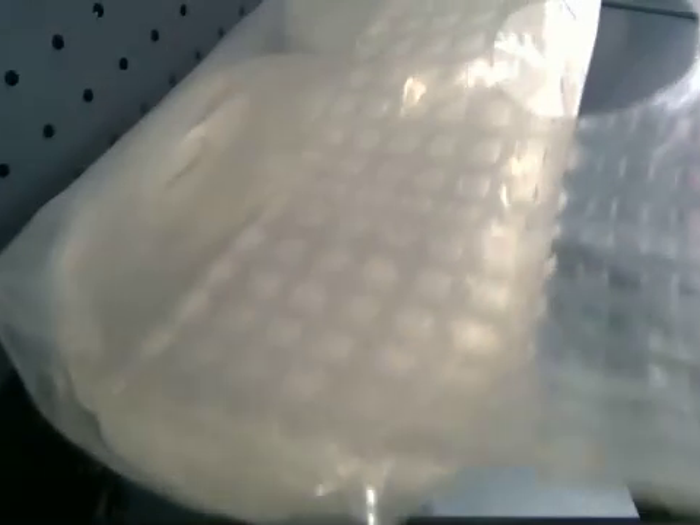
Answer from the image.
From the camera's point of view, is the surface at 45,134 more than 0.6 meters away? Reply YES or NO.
NO.

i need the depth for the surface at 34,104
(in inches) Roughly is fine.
8

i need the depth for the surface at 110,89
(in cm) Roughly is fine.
24

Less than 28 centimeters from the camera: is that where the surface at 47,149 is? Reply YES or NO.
YES.

